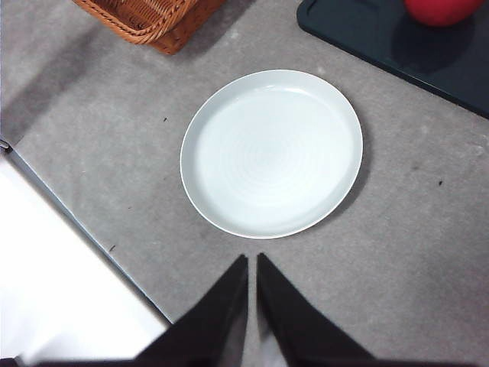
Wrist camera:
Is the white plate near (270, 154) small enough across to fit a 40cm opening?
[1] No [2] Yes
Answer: [2] Yes
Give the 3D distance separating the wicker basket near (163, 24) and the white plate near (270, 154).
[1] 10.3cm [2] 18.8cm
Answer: [2] 18.8cm
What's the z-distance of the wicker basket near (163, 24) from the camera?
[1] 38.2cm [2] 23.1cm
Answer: [1] 38.2cm
